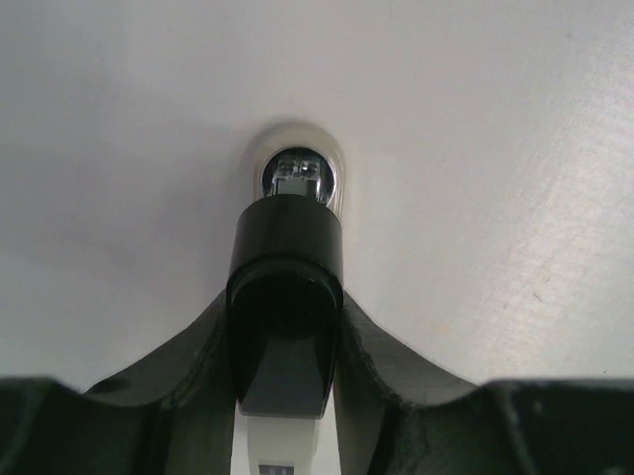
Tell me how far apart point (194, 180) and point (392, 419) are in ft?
0.475

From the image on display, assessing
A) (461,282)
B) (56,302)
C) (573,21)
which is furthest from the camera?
(56,302)

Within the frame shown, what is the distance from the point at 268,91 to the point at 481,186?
0.089 metres

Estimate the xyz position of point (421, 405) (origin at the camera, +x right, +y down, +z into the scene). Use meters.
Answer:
(0.012, 0.020, 0.054)

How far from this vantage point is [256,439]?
14.2 centimetres

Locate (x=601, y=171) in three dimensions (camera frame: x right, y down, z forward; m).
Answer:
(0.104, -0.024, 0.170)

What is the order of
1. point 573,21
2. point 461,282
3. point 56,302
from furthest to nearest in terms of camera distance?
point 56,302 → point 461,282 → point 573,21

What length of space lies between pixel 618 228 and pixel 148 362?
17.4 centimetres

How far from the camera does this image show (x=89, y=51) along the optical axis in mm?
176

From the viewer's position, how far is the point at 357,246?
0.188 metres

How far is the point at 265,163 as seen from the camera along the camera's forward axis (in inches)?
6.94

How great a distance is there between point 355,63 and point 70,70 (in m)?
0.114

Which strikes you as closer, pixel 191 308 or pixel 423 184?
pixel 423 184

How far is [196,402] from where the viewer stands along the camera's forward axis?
0.081 m

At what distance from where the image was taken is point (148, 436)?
5.5cm

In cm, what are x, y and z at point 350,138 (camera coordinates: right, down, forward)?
(1.2, -3.8, 17.6)

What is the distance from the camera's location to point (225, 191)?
0.187 meters

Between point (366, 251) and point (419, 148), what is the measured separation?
0.149 ft

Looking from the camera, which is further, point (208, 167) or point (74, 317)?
point (74, 317)

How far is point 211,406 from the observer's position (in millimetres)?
96

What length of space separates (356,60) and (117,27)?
0.093 meters

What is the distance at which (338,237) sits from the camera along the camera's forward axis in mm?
134

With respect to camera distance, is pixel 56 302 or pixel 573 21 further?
pixel 56 302
